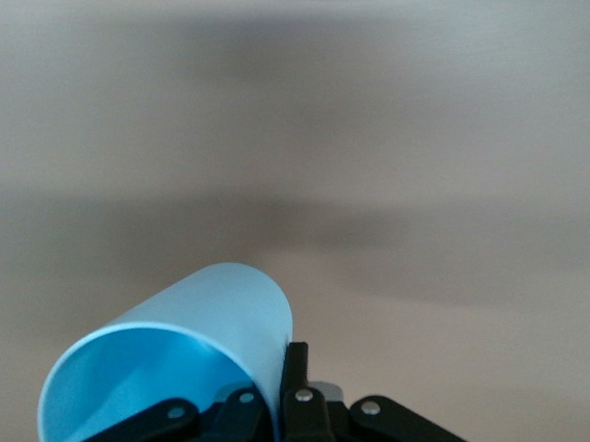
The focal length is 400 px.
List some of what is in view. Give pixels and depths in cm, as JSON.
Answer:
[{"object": "cup", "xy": [174, 359], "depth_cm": 19.2}]

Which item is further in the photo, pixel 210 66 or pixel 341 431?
pixel 210 66

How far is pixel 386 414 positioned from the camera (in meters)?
0.10

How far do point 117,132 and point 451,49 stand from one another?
0.21 metres

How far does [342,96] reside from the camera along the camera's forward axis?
9.02 inches

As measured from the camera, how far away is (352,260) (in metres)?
0.27

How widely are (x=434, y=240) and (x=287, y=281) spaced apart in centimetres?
10.5

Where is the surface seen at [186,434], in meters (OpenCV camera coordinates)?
(-0.028, 0.056, 0.108)

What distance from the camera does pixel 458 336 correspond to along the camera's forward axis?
0.29 m

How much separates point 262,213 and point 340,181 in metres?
0.06

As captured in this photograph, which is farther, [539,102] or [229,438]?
[539,102]

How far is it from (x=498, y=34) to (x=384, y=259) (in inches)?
5.80

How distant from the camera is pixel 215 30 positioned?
225 millimetres

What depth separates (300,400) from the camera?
0.12 m

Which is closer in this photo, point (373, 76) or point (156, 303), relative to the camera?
point (156, 303)

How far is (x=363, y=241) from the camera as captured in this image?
10.48 inches

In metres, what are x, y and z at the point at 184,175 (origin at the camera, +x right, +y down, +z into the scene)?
(-0.072, -0.030, 0.267)

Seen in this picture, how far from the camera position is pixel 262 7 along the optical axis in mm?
216
